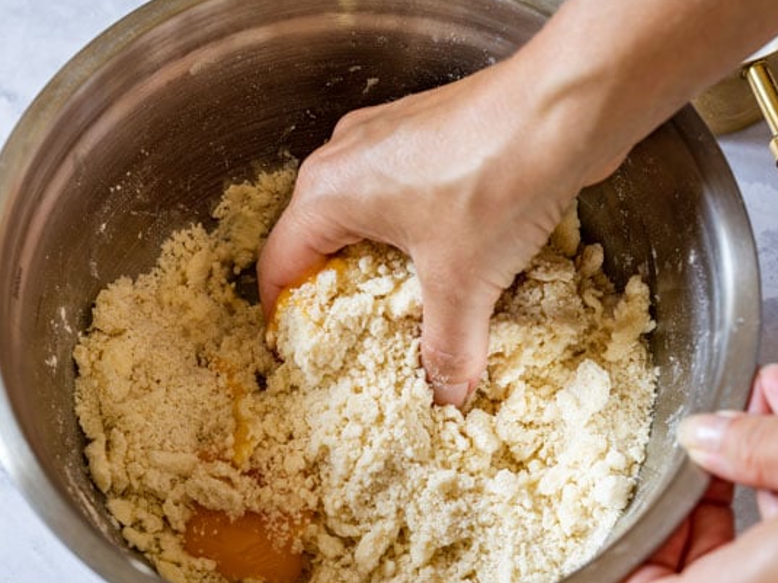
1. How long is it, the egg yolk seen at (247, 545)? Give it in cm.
3.8 cm
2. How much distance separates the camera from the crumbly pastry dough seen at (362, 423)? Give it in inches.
19.8 in
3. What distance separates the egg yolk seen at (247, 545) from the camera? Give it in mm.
505 mm
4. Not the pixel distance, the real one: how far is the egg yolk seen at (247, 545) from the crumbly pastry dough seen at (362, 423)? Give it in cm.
5.1 cm
